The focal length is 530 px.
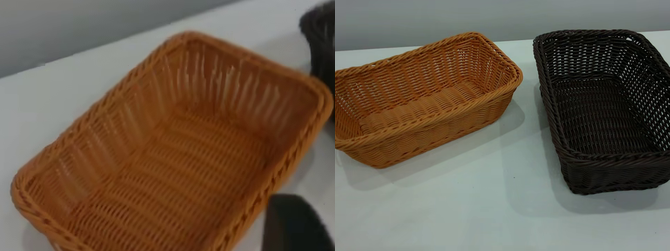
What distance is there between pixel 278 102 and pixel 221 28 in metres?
0.20

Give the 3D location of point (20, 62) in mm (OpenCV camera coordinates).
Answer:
(-238, -102, 851)

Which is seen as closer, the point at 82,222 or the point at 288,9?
the point at 82,222

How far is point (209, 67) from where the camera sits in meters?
0.64

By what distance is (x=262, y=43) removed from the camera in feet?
2.42

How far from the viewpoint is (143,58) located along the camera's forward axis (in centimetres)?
72.7

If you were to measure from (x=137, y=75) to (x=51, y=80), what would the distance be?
0.484ft

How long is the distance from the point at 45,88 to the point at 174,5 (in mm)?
326

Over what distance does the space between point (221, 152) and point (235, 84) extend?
0.269 ft

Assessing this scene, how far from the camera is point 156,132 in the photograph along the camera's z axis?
644 mm

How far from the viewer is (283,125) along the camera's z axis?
2.002 feet

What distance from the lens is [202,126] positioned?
648mm

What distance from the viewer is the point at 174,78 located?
2.161ft

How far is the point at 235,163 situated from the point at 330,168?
0.10 m

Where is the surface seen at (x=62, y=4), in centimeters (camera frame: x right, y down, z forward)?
(-16.0, -18.6, 80.8)

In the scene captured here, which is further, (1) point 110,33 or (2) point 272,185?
(1) point 110,33

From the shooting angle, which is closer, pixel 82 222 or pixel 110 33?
pixel 82 222

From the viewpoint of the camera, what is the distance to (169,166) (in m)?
0.61

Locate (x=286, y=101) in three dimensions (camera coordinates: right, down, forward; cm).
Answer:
(13.1, -2.6, 60.0)

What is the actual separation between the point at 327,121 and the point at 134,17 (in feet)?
1.28

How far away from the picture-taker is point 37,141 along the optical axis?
644mm
